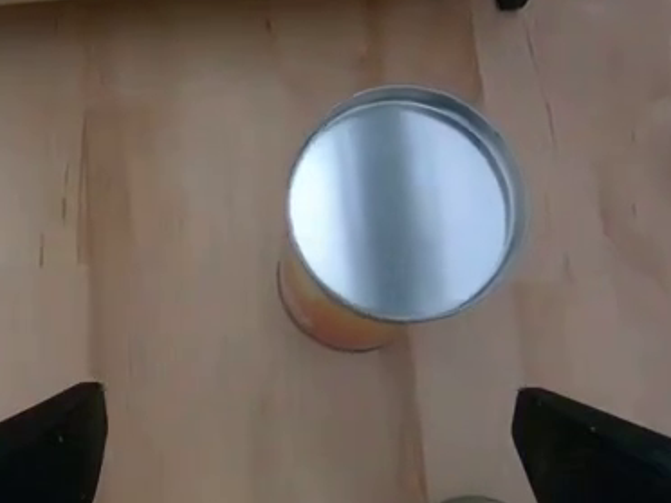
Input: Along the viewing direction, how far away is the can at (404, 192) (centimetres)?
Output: Somewhere near 16.3 cm.
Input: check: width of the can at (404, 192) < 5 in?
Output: yep
